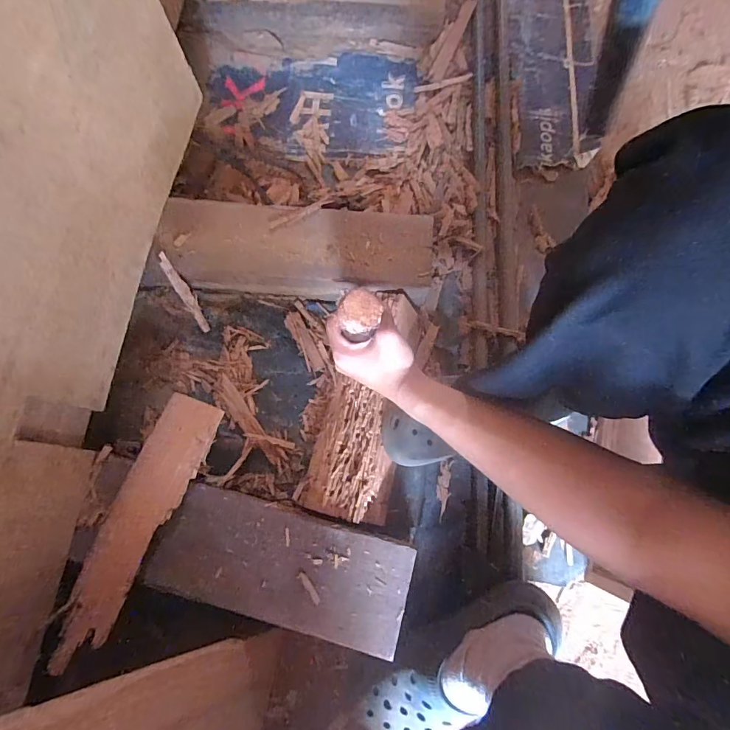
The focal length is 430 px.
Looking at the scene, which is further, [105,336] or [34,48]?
[105,336]

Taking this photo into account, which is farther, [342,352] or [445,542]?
[445,542]

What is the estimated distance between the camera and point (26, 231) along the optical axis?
0.398m

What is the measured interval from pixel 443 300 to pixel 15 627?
61.5 cm

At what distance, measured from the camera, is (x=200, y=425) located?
502 mm

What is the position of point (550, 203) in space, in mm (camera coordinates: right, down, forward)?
(300, -261, 688)

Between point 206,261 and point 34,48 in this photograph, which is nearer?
point 34,48

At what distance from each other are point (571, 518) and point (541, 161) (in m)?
0.641

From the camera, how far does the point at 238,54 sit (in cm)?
76.9

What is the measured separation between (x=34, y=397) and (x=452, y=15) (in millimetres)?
899

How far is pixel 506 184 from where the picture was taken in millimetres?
696

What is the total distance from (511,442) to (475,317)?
1.091 feet

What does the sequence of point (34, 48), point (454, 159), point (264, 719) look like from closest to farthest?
point (34, 48) → point (264, 719) → point (454, 159)

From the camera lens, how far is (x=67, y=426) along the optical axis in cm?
46.7

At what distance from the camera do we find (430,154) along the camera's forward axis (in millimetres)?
696

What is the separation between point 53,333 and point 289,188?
1.385ft

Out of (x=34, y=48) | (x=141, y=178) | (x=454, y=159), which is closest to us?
(x=34, y=48)

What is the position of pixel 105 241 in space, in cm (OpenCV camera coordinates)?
(-30.2, -14.4, 49.6)

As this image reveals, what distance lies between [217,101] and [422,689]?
91.4cm

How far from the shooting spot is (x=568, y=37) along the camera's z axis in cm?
79.2

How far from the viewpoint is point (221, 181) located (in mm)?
697

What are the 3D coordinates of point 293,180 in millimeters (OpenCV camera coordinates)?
(-121, -311, 717)

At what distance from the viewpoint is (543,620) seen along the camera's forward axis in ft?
1.529
